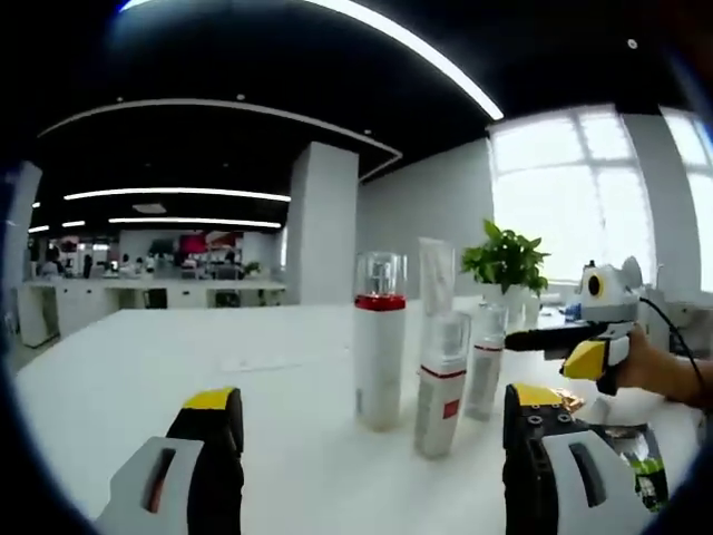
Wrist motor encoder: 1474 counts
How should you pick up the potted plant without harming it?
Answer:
Grip the pot, not the leaves.
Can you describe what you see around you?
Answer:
I'm over a white table in a large, open office-like room with strip lighting and tall bright windows. A group of white and clear containers with red accents stands in front of me, with a leafy green plant behind them. On the right, a hand is holding another gripper-like device.
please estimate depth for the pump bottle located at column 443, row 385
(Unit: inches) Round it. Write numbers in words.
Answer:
Six inches.
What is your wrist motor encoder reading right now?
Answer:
1474 counts
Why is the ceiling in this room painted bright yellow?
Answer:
The ceiling isn't yellow; it is black.
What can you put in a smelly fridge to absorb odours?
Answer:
An open box of baking soda
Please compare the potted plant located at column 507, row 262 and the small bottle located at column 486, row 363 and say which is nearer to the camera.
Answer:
The small bottle.
